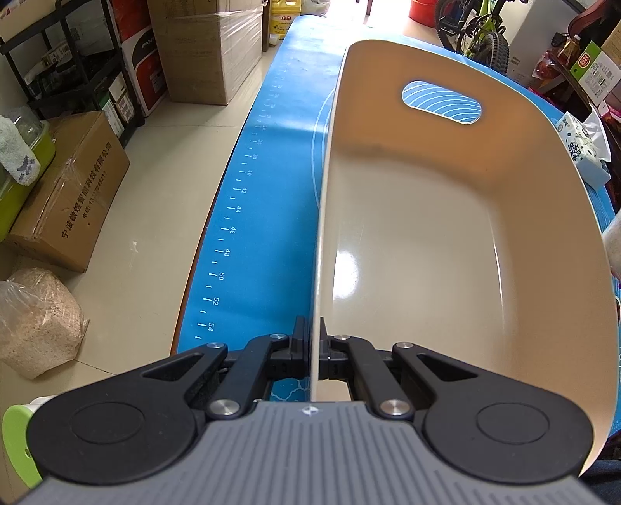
### Judging from the image, how far is the beige plastic bin at [446, 218] from the blue mat at [268, 202]? I need it in centimeters. Leave out the unit.
16.7

### Judging from the image, how far is the spot at pixel [118, 159] from the spot at pixel [214, 298]? I need it in centimeters. Leave out the unit.
76.4

### Judging from the image, how far is the spot at pixel [428, 367] from the spot at pixel [441, 253]? I need it in centimeters. Leave out the unit.
18.1

### Judging from the image, how far is the spot at pixel [424, 277] from the spot at pixel [241, 218]? I need it in centimeters. Leave out the unit.
16.0

